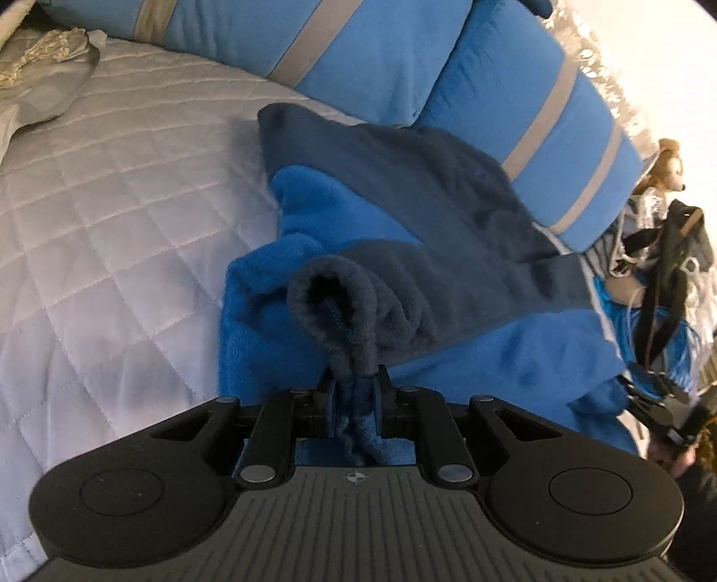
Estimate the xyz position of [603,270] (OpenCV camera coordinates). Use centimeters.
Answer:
(61.6, -7.6, 67.3)

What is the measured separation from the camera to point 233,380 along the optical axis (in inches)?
5.61

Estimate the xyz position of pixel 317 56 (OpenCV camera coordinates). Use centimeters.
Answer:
(-4.6, -29.3, 32.3)

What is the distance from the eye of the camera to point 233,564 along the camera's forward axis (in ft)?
0.120

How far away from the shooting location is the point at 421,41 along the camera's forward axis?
340 millimetres

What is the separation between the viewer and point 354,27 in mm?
301

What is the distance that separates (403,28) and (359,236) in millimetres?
344

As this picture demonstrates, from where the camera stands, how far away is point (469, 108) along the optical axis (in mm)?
418

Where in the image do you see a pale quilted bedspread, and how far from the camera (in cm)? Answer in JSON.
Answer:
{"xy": [112, 224], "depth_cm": 15.8}

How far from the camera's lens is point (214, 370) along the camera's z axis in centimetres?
15.3

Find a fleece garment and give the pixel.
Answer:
[403,224]

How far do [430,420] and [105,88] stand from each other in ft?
1.201

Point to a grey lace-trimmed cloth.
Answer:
[45,80]

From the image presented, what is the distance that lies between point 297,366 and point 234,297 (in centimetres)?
4.9

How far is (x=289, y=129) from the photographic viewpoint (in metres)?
0.232

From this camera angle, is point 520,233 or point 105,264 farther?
point 520,233

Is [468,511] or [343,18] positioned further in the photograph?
[343,18]

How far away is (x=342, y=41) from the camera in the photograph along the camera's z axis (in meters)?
0.313

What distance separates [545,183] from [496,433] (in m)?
0.600

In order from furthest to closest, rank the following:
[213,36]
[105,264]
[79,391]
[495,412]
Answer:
1. [213,36]
2. [105,264]
3. [79,391]
4. [495,412]
